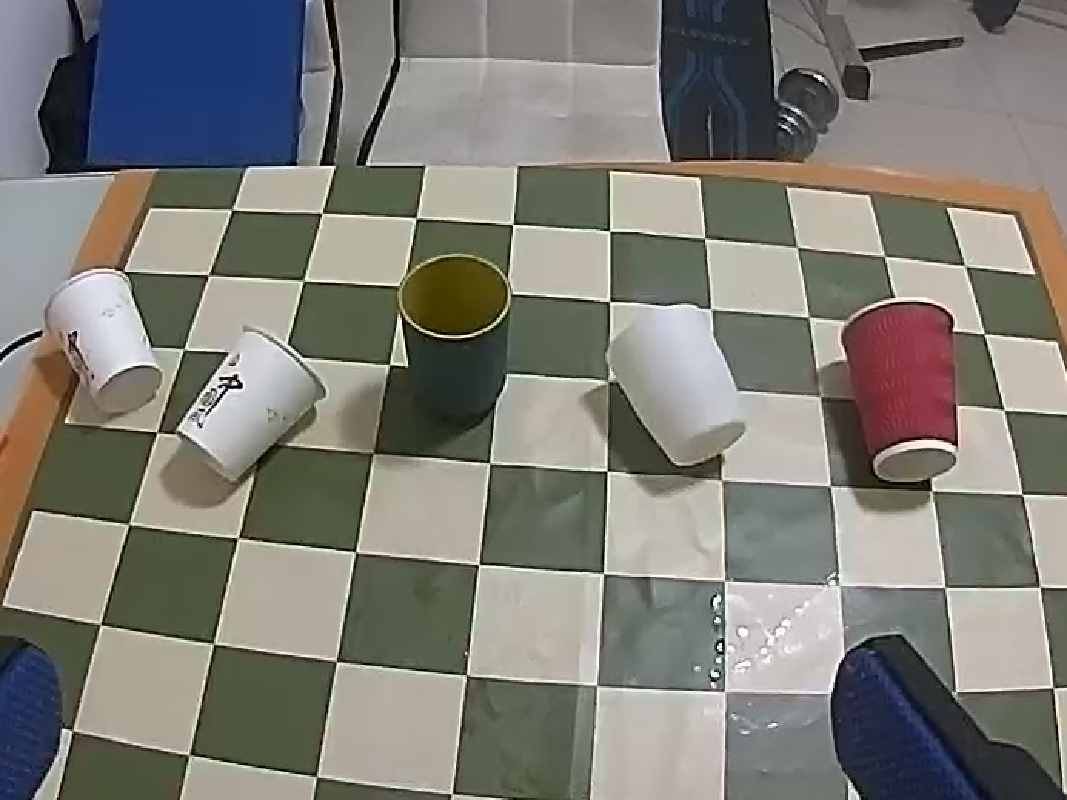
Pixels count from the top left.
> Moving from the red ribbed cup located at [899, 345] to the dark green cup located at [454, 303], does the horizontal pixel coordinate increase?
no
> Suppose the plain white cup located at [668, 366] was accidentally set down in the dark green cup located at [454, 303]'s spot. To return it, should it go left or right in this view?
right
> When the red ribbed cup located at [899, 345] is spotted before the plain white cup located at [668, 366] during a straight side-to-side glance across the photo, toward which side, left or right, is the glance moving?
left
